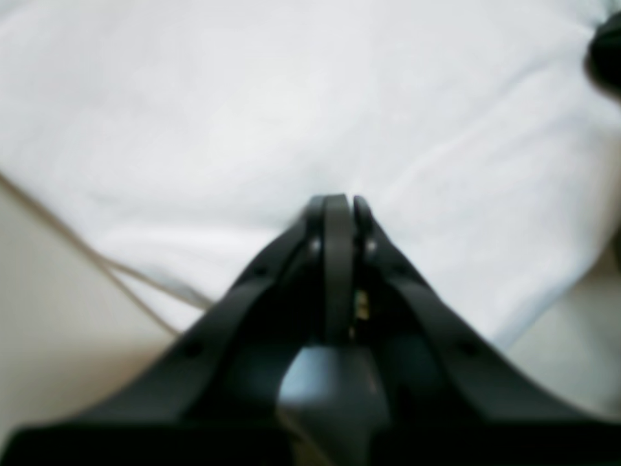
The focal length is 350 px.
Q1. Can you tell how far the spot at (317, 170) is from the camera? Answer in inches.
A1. Approximately 4.8 inches

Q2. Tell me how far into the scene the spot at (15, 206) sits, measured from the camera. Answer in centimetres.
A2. Approximately 11.3 centimetres

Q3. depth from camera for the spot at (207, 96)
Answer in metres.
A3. Approximately 0.120 metres

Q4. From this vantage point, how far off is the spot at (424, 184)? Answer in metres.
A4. Approximately 0.126 metres

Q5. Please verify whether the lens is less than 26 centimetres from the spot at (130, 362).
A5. Yes

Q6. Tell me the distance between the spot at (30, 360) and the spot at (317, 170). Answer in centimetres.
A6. Approximately 10.6 centimetres

